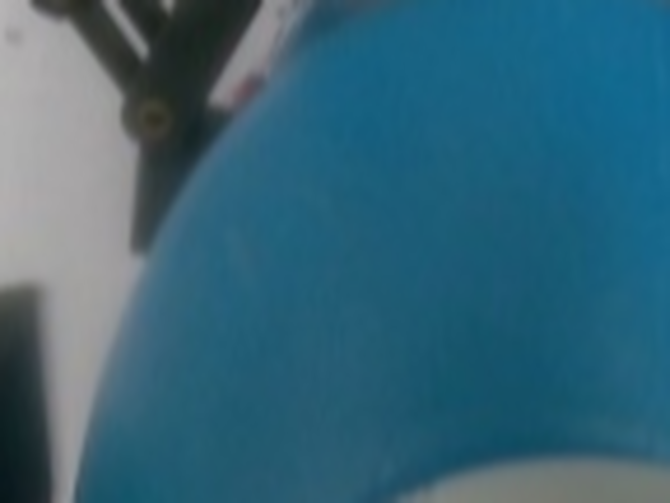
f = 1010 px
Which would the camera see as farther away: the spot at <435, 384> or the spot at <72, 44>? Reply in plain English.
The spot at <72, 44> is more distant.
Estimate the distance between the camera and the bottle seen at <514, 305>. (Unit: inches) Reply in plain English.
About 2.6 inches.
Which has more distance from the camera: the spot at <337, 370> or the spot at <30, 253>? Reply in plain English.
That's the spot at <30, 253>.
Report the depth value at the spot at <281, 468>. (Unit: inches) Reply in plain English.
About 2.6 inches.
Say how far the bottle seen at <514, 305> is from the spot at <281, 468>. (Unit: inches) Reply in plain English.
It's about 0.7 inches.
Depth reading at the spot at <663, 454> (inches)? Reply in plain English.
The depth is 2.6 inches.
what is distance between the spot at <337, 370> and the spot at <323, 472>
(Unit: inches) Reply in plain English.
roughly 0.3 inches
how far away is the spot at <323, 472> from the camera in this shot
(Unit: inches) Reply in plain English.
The spot at <323, 472> sits about 2.6 inches away.
